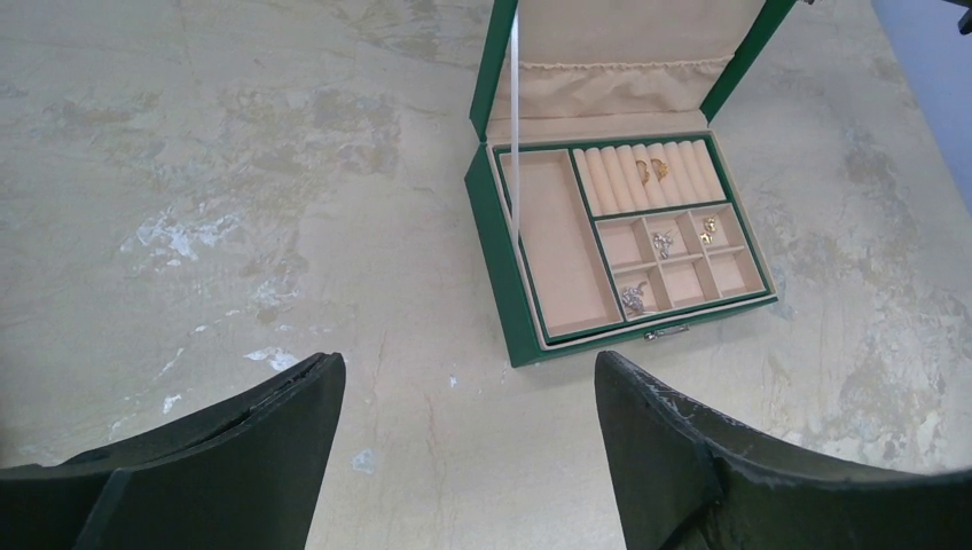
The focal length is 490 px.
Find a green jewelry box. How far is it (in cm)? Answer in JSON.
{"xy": [598, 180], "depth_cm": 40.4}
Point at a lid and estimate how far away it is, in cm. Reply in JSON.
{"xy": [619, 56], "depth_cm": 37.4}
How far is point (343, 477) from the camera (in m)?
0.338
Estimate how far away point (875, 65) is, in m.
0.662
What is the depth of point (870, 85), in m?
0.645
